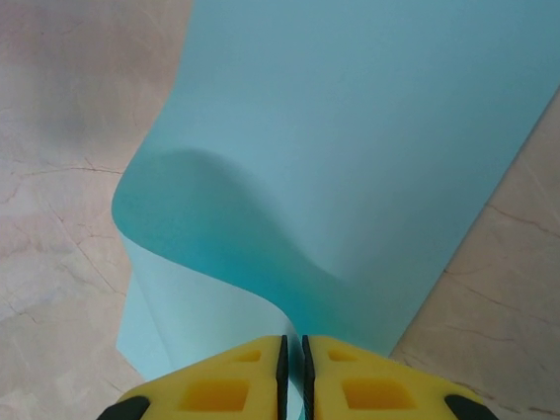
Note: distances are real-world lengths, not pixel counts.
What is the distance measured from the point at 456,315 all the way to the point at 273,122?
0.214ft

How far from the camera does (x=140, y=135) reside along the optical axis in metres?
0.137

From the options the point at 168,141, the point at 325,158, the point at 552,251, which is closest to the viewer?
the point at 552,251

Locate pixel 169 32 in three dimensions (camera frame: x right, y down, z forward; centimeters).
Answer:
(-3.4, -5.5, 12.0)

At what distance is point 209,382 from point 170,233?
0.076 meters

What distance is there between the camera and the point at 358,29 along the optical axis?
0.087m

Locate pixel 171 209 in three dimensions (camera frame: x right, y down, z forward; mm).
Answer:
(-38, 0, 135)

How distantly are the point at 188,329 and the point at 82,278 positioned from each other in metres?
0.070

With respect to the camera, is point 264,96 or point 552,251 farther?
point 264,96

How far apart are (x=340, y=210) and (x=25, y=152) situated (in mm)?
169

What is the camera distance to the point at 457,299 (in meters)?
0.084

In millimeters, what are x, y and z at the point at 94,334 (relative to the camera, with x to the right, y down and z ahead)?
(-86, 58, 181)

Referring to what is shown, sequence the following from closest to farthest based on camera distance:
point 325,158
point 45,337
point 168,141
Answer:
point 325,158 < point 168,141 < point 45,337

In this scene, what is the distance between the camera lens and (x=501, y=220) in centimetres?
7.7

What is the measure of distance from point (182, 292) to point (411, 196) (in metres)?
0.089

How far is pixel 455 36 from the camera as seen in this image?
0.249 feet

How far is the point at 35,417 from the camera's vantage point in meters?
0.242

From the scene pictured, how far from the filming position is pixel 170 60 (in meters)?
0.122

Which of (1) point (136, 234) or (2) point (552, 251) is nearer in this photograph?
(2) point (552, 251)

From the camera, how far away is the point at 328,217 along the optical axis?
0.099 meters

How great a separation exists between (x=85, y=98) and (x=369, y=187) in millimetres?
121

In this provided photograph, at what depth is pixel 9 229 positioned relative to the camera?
0.709 ft

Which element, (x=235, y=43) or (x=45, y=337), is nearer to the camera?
(x=235, y=43)
